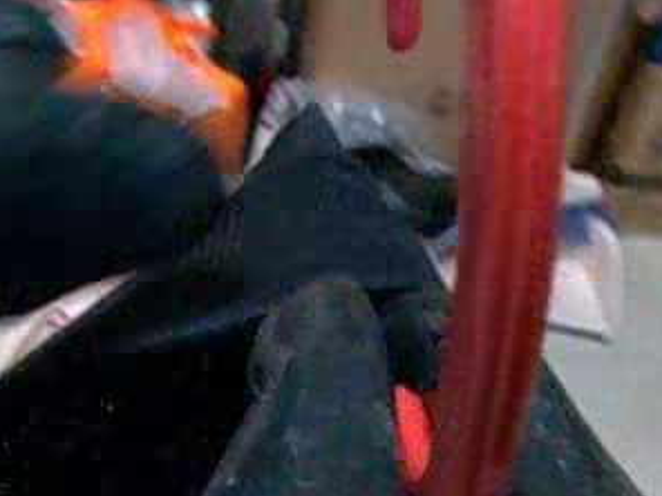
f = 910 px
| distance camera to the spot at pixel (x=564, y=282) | 1.185 meters |
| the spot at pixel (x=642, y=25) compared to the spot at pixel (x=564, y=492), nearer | The spot at pixel (x=564, y=492) |
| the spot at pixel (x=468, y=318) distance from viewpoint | 0.052 meters |
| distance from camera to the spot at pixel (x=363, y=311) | 0.085 meters |
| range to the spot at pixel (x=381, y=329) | 0.086 meters |
